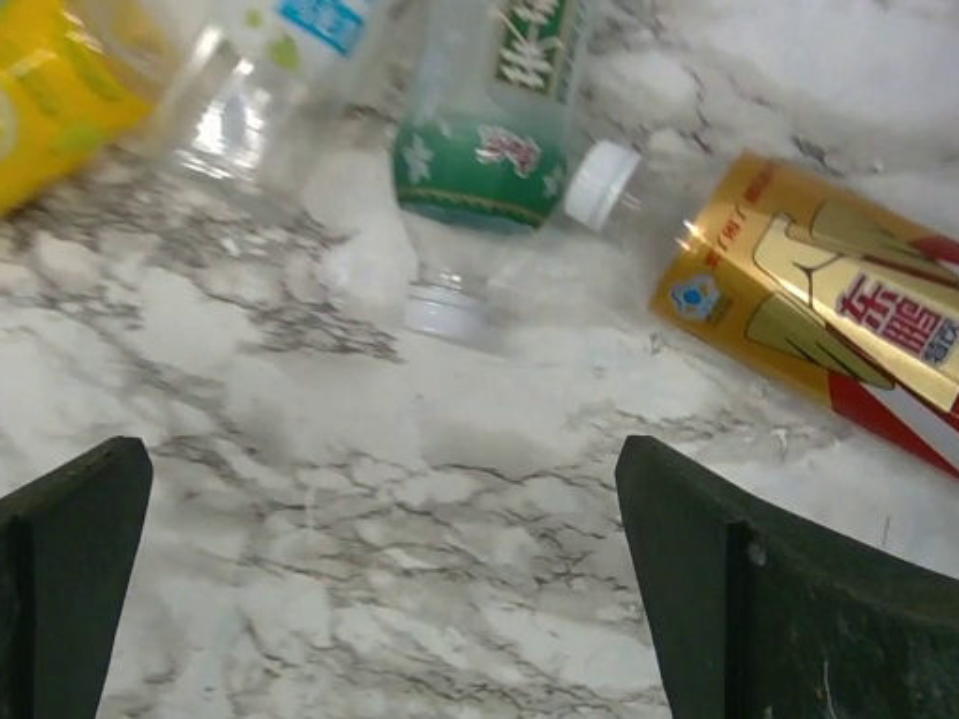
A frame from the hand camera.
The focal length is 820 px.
If a conveyor moved the yellow bottle at pixel <42, 83> sideways until it reached the gripper, would it carry the yellow bottle at pixel <42, 83> right or left in the camera image?
Answer: Right.
A crop window starts centred on the image; to bring it closer to the yellow bottle at pixel <42, 83>, should it slide left or right?
Answer: Left.
